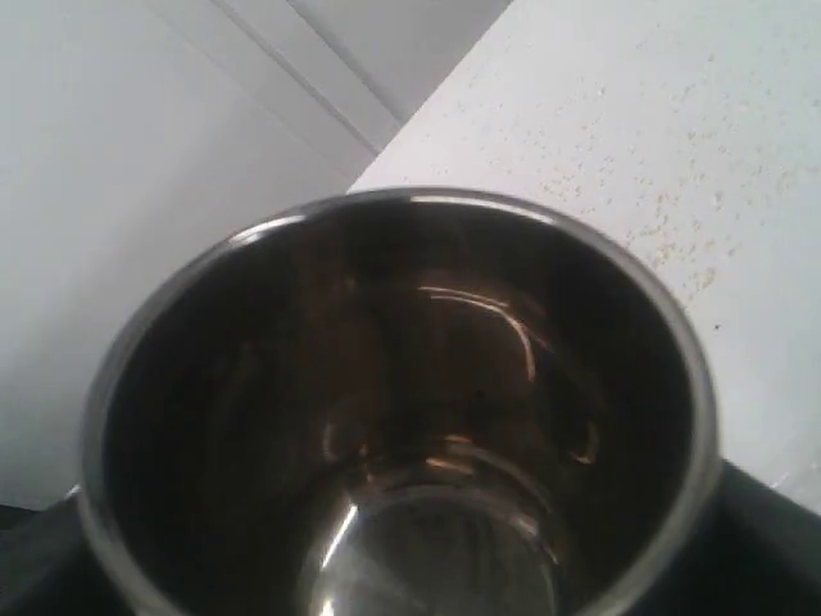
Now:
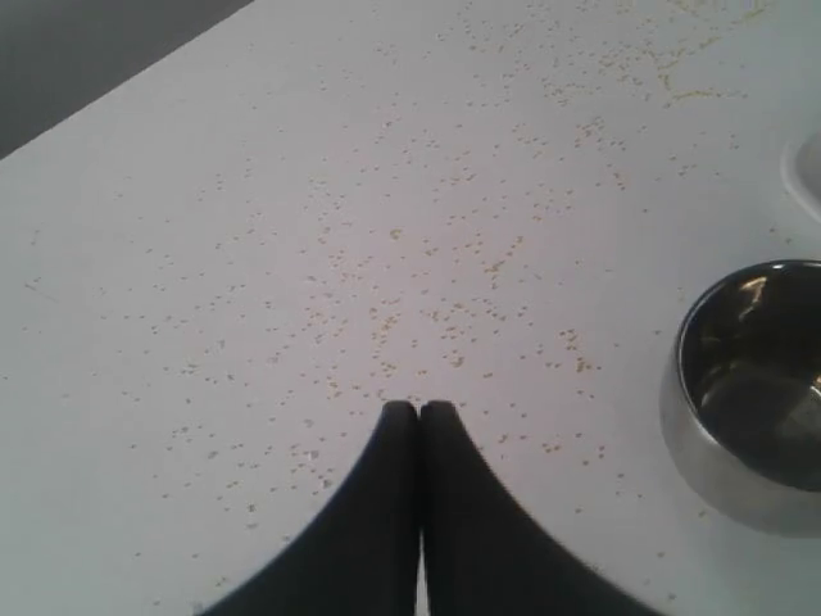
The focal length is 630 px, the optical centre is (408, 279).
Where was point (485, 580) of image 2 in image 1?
on the gripper
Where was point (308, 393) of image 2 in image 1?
out of view
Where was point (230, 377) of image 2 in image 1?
out of view
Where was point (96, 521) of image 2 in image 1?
out of view
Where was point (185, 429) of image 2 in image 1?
out of view
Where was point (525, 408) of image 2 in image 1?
out of view
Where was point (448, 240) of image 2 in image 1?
out of view
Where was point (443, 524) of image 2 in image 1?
on the gripper
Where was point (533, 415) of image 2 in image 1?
out of view
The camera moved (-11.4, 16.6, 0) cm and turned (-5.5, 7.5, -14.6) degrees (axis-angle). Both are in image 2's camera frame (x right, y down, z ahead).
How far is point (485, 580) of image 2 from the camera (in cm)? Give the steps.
Same point in image 1: it moves with the camera, so can't triangulate
Estimated depth ≈ 6.4 cm
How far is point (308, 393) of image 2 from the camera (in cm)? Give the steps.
Same point in image 1: out of view, so can't triangulate
Estimated depth ≈ 30.6 cm
